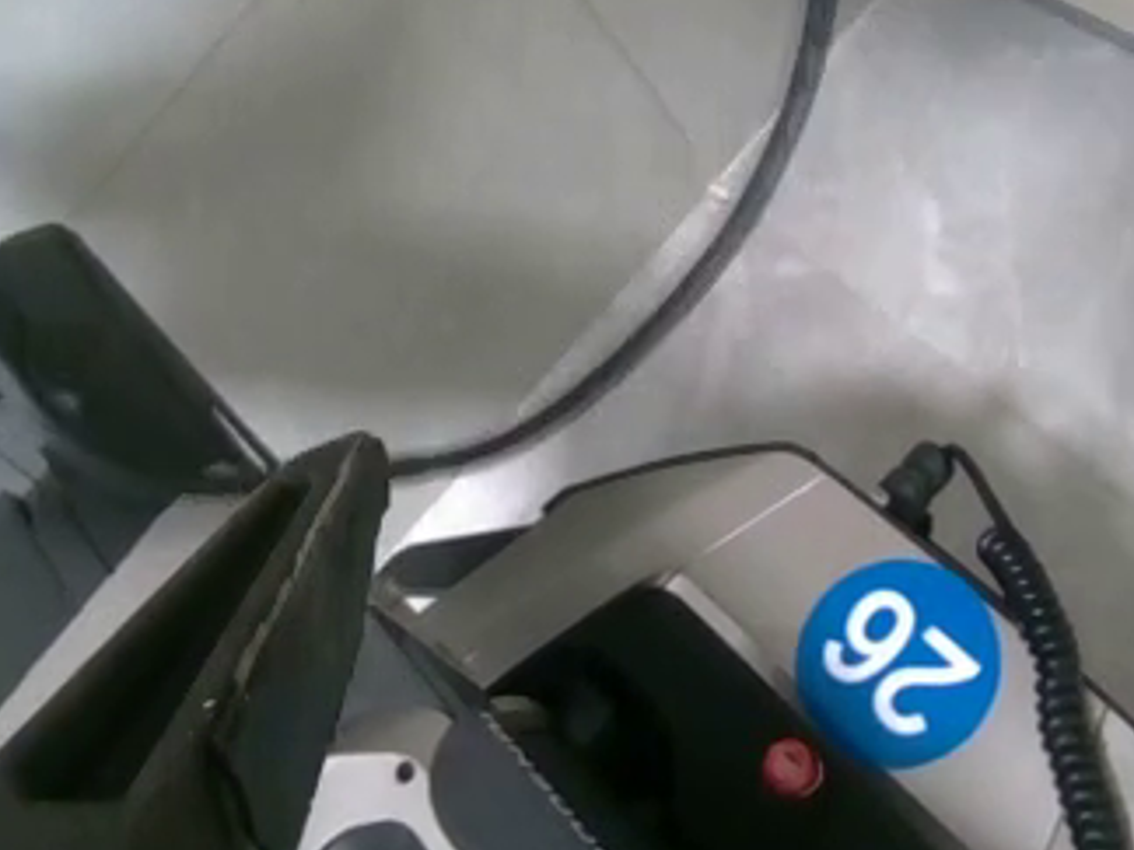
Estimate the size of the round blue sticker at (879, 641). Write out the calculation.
Actual span ≈ 9.4 cm
Endpoints: (829, 591), (970, 732)
Apparent span = √((970 - 829)² + (732 - 591)²) = 199 px
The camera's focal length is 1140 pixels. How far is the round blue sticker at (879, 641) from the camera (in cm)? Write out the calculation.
Depth = focal length × actual span / apparent span = 1140 × 9.4 / 199 = 53.8 cm
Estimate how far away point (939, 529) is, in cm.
60.3
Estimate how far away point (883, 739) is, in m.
0.522
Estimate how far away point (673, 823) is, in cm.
56.5
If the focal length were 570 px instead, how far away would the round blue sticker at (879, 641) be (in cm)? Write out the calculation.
Depth = focal length × actual span / apparent span = 570 × 9.4 / 199 = 26.9 cm
